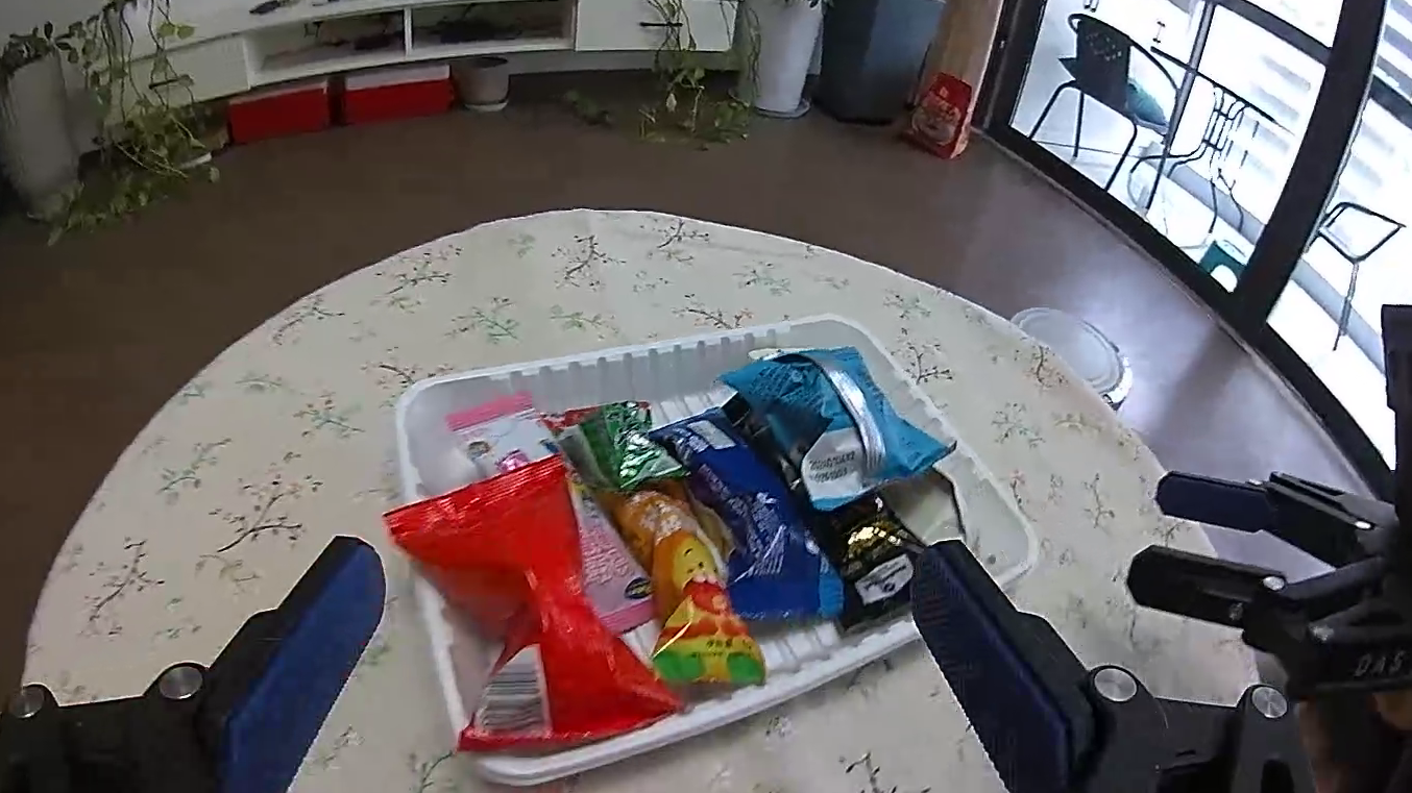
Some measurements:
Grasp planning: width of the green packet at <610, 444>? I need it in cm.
The green packet at <610, 444>: about 3.7 cm.
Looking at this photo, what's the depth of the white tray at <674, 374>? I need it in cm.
About 35.9 cm.
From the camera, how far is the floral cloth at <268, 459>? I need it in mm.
301 mm.
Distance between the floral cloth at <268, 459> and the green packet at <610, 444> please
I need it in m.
It comes to 0.186 m.
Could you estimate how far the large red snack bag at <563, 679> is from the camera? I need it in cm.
About 18.4 cm.
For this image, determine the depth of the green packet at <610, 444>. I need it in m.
Looks like 0.299 m.
